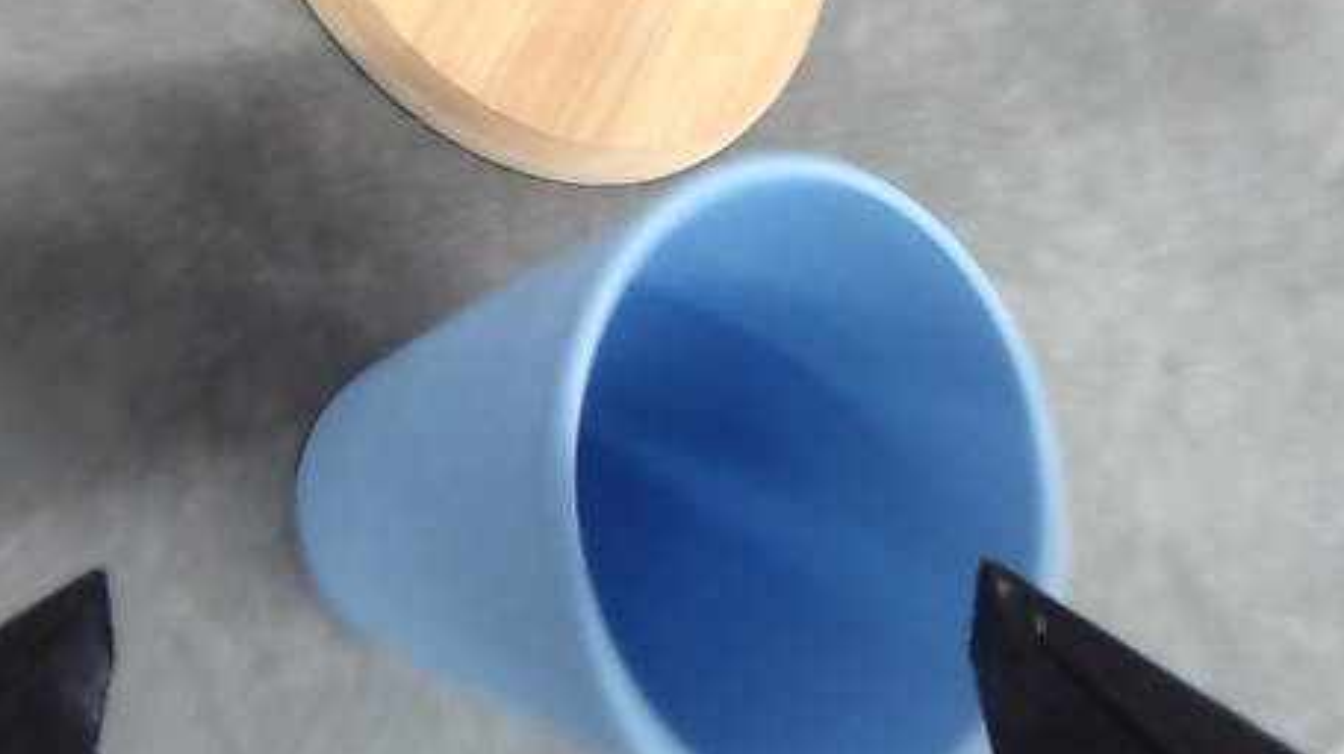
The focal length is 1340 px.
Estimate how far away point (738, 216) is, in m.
0.182
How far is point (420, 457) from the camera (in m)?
0.185
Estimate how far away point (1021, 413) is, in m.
0.189
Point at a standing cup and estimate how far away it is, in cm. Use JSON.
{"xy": [747, 499], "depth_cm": 23.1}
